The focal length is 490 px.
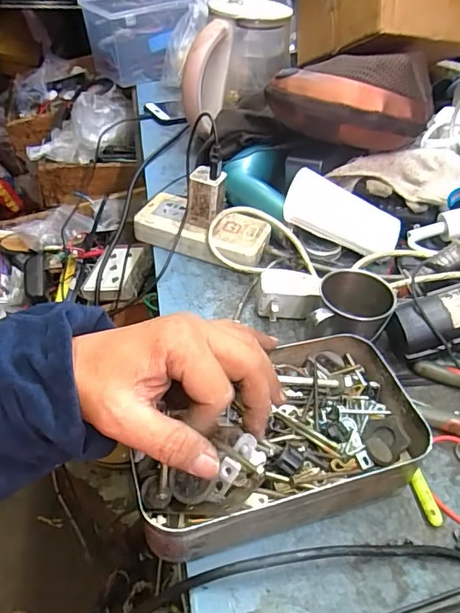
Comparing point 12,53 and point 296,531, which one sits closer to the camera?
point 296,531

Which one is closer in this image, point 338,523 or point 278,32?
point 338,523

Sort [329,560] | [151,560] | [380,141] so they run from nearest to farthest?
[329,560] → [380,141] → [151,560]

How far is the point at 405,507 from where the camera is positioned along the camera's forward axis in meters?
0.363

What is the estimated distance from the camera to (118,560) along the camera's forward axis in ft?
3.478

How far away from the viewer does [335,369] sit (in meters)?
0.415

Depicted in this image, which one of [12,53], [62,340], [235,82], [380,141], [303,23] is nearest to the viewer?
[62,340]

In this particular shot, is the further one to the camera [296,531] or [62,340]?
[296,531]

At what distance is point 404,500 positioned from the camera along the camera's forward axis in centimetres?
36.7

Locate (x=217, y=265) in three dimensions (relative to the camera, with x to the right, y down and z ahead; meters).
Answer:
(-0.014, -0.047, 0.561)

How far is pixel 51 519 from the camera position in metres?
1.130

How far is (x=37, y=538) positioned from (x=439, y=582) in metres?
1.030

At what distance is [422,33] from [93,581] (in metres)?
1.165

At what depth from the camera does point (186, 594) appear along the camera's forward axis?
30.9cm

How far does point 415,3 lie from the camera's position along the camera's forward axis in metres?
0.651

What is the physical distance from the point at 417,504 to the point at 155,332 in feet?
0.780

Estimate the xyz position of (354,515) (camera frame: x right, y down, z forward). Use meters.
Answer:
(0.091, 0.153, 0.356)

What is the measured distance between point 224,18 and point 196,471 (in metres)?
0.630

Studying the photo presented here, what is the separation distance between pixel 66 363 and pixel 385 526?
251mm

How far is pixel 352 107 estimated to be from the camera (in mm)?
534

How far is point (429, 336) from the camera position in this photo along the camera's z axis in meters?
0.442

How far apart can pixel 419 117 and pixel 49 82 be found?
1.193 meters

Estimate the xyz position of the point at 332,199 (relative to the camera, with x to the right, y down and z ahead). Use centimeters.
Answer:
(11.9, -12.5, 56.9)
